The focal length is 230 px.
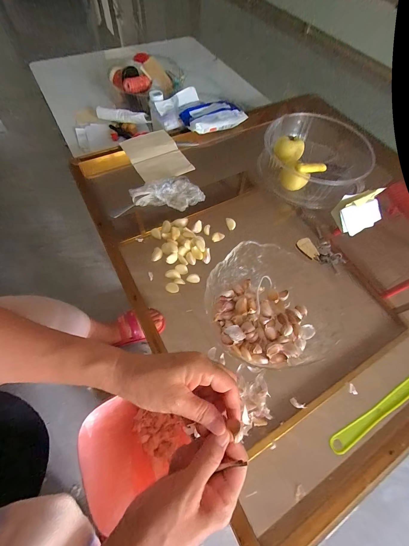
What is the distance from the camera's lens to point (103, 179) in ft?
2.005

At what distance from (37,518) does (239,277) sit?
0.419m

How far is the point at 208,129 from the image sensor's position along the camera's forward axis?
61.5cm

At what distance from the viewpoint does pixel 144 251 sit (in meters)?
0.868

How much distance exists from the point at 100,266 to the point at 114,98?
56.6 centimetres

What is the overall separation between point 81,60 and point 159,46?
33.9 centimetres

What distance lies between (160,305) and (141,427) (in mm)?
376

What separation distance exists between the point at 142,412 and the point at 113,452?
0.138 metres

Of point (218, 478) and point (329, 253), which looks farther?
point (329, 253)

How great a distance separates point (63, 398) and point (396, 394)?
780mm

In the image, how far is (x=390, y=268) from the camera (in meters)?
0.939

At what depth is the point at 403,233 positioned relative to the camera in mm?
922

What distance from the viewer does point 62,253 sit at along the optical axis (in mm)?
925

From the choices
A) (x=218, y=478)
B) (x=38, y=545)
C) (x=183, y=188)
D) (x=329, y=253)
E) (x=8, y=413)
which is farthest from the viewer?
(x=183, y=188)

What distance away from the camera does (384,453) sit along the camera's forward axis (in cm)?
32.8

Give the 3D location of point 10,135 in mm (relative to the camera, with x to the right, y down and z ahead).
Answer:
(-902, -639, 1087)

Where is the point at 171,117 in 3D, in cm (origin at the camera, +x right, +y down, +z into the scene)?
(-9.4, -44.0, 66.1)

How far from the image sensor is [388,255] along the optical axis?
3.115 ft

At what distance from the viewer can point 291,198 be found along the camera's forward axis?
0.539 metres

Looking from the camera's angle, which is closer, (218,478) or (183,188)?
(218,478)

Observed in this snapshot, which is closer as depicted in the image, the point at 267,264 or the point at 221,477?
the point at 221,477

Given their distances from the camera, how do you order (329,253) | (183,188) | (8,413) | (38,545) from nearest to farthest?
(38,545) → (8,413) → (329,253) → (183,188)

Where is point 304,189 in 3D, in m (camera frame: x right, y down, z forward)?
(0.218, -0.183, 0.512)
